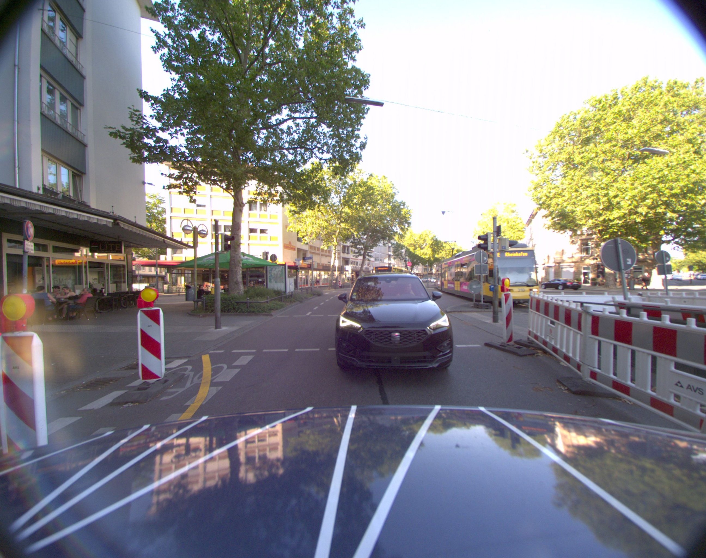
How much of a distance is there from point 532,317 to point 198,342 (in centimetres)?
796

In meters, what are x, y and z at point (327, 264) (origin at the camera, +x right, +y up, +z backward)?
(-5.25, 3.45, -48.32)

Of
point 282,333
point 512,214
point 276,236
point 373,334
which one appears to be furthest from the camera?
point 512,214

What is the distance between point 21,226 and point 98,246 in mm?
8349

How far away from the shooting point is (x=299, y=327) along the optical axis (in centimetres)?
849

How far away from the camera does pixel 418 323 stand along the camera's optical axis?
12.2 feet

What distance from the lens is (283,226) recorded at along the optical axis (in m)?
32.6

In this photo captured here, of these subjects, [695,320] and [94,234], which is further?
[94,234]

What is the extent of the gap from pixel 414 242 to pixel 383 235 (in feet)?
109

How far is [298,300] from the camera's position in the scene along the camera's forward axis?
1513cm

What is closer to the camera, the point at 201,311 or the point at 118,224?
the point at 118,224

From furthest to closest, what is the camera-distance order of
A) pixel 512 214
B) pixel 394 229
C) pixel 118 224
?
pixel 512 214 → pixel 394 229 → pixel 118 224

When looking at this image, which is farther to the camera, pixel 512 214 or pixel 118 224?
pixel 512 214

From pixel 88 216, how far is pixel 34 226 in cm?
355

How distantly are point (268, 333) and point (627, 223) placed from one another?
3631 cm

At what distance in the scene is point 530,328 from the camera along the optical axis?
5.05m

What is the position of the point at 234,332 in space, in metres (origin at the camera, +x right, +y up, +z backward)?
(-3.74, -1.59, -7.73)

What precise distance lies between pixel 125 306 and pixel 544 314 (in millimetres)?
17134

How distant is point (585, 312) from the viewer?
14.3ft

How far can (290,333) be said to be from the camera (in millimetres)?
7528

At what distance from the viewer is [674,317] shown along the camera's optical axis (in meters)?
4.55

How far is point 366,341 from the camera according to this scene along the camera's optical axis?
3.26 metres

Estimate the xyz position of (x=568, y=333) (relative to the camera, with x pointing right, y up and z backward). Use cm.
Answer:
(316, -77, -366)
